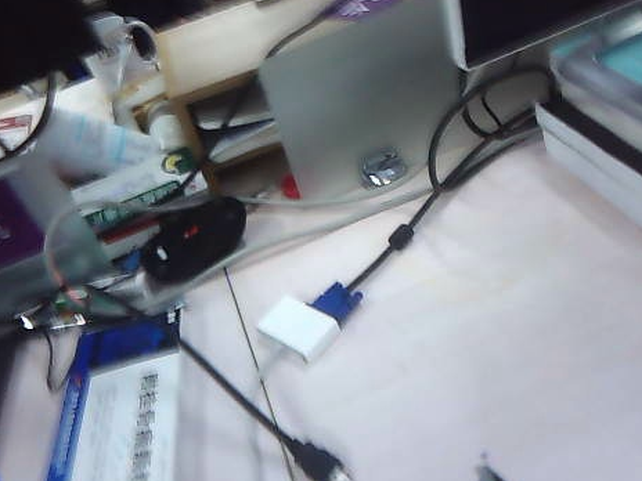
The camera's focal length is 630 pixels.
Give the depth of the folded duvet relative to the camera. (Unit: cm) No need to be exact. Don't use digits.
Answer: Can't see any folded duvet
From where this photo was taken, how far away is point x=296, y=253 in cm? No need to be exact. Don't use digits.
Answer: Sixty centimetres
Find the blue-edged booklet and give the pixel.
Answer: x=116, y=434
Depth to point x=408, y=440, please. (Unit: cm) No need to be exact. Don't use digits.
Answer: Forty-two centimetres
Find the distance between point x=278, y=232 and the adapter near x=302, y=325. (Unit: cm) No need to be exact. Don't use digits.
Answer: Fourteen centimetres
